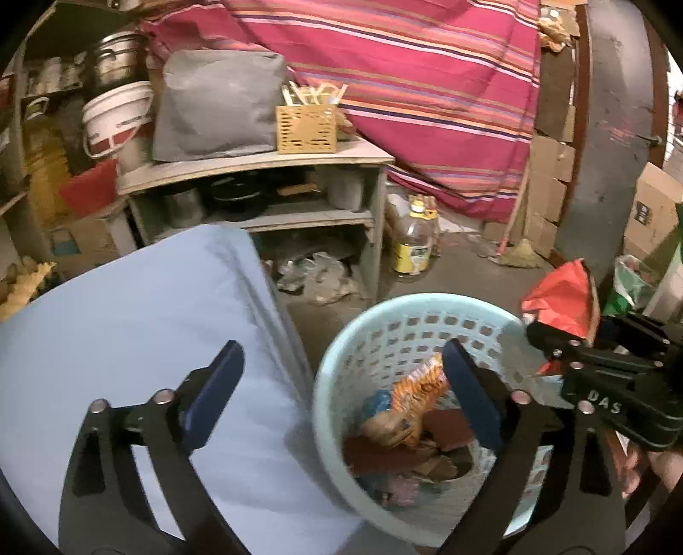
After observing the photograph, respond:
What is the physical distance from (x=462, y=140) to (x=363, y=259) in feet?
2.310

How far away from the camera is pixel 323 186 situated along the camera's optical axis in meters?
0.815

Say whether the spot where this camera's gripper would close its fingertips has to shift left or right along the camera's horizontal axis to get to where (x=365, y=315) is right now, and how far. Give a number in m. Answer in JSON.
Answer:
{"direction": "right", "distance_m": 0.023}

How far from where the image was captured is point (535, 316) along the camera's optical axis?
15.3cm

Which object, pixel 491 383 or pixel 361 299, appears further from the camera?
pixel 361 299

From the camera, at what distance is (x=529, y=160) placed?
109.1cm

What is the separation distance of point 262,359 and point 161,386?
0.110m

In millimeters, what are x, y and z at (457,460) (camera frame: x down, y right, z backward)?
(249, 153, -256)

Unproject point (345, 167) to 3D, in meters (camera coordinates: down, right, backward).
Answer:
(-0.296, 0.012, -0.716)

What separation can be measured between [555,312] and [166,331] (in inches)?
14.43

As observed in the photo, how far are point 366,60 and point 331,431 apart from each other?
1.048m

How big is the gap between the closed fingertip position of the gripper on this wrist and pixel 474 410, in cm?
7.3

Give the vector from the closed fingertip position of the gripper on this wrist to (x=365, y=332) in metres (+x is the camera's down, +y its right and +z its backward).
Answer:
(0.023, 0.023, -0.116)

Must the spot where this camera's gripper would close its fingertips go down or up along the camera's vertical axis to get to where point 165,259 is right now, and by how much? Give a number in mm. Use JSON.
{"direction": "up", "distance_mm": 54}

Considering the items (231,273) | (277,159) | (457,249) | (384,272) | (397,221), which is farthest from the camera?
(457,249)

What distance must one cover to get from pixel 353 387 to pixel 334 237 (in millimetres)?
794

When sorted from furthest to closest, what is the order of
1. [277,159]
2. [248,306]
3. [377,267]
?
[377,267], [277,159], [248,306]

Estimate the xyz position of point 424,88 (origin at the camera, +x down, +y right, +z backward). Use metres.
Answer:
(-0.719, 0.325, -0.814)

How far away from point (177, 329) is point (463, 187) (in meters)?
1.258

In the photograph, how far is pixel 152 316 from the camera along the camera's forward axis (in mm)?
261

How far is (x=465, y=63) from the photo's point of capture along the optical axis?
0.752m

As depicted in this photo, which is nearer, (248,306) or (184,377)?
(184,377)

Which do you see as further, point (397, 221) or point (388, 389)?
point (397, 221)

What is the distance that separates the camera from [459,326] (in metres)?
0.285

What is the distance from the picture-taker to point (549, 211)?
115.6cm

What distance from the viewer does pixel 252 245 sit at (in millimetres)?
432

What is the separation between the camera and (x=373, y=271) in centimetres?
86.0
